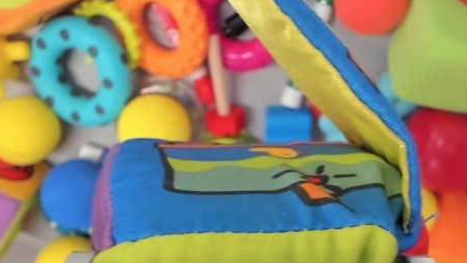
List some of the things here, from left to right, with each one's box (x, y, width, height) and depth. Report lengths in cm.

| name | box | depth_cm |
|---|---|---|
| blue spotted ring | [30, 16, 101, 110] | 44.3 |
| blue ball | [40, 159, 61, 76] | 44.8 |
| yellow ball | [117, 93, 75, 49] | 43.2 |
| yellow ball | [422, 188, 16, 42] | 46.8 |

